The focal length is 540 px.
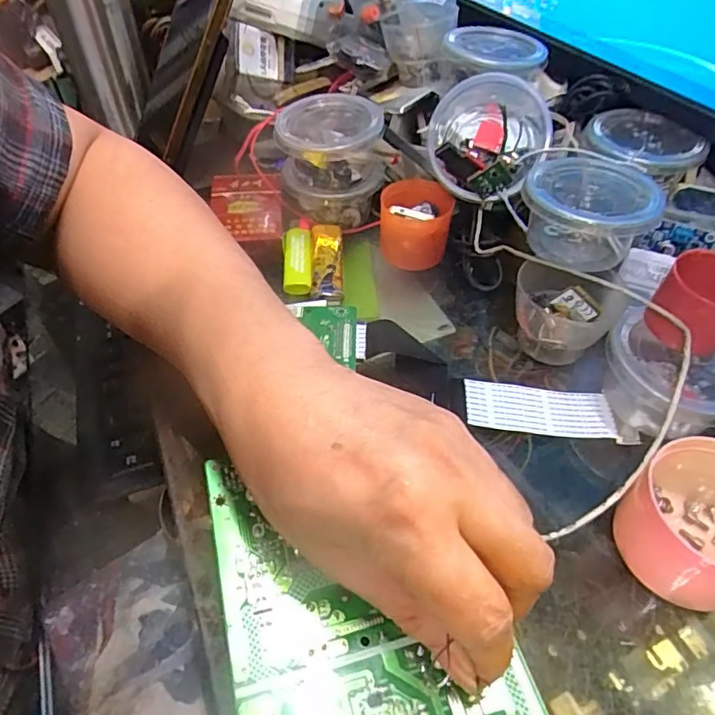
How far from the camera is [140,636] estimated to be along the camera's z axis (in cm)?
34.9

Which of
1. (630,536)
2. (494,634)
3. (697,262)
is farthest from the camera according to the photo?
(697,262)

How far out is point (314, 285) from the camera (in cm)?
37.9

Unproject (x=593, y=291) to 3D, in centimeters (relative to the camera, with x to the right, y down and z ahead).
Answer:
(14.5, -4.1, 33.3)

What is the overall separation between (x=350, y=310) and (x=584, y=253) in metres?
0.154

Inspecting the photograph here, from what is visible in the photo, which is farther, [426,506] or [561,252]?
[561,252]

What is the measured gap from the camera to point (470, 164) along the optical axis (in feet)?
1.197

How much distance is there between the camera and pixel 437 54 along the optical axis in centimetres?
43.7

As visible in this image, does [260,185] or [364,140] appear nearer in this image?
[364,140]

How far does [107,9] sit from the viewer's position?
1.462 ft

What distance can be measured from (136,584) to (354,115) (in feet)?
1.219

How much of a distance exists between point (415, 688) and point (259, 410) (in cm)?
12.3

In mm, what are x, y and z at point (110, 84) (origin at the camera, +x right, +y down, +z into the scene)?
(-224, -248, 490)

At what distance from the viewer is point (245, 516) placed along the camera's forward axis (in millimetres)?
246

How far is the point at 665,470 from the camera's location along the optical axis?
0.287 m

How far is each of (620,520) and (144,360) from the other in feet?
1.281

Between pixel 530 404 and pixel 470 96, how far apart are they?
22.8 cm

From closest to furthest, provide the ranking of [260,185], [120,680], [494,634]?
[494,634] → [120,680] → [260,185]

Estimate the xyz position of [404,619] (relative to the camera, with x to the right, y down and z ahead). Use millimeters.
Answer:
(17, 97, 199)

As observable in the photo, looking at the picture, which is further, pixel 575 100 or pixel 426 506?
pixel 575 100

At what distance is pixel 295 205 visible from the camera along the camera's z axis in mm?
430

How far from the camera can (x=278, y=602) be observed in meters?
0.224

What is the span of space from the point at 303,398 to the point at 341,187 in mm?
241
